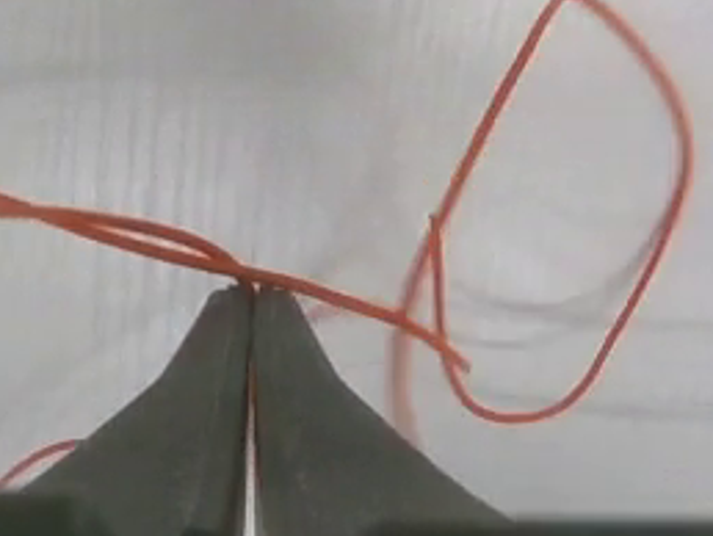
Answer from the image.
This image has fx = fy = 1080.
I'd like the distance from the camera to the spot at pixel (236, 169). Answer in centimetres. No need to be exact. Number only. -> 23
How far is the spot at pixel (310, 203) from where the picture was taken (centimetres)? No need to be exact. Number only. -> 24
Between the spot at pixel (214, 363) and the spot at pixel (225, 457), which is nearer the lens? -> spot at pixel (225, 457)
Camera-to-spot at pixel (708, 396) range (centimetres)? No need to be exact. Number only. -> 26
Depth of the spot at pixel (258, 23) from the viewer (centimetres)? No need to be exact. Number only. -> 22
